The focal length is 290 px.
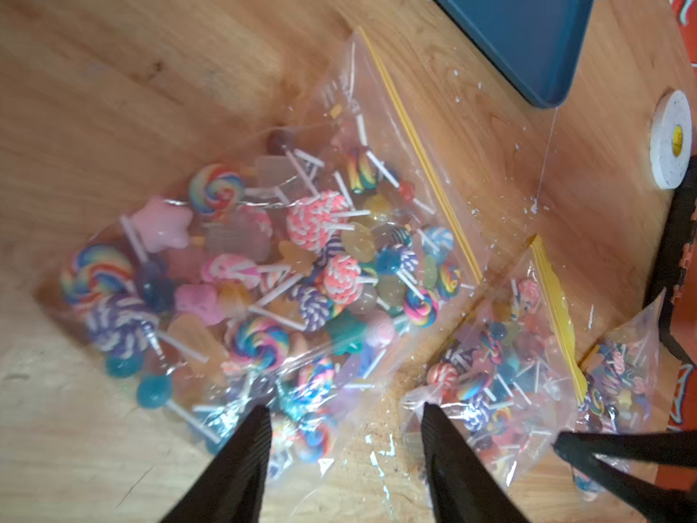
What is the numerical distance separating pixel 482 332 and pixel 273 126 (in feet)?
0.71

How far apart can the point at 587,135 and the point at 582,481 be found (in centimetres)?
37.3

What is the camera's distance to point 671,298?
1.342ft

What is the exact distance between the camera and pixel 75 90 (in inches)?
4.54

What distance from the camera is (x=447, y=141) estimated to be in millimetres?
216

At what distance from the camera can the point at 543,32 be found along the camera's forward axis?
0.26m

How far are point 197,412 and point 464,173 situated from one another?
22.5cm

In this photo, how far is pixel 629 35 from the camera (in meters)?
0.34

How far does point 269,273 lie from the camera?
0.476 feet

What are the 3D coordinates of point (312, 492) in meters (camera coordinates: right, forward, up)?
(-0.023, 0.190, -0.137)

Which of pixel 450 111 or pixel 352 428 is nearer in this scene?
pixel 352 428

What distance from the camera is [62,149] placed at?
0.12m

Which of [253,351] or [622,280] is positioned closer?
[253,351]

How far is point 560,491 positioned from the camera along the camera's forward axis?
0.35 metres

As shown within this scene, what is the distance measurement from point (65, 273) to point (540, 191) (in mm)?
345

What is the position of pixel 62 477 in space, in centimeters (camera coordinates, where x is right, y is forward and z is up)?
(-12.4, 12.7, -8.7)

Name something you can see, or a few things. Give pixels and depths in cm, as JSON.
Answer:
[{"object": "blue tray", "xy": [521, 40], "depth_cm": 24.2}]

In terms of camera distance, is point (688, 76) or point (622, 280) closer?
point (622, 280)
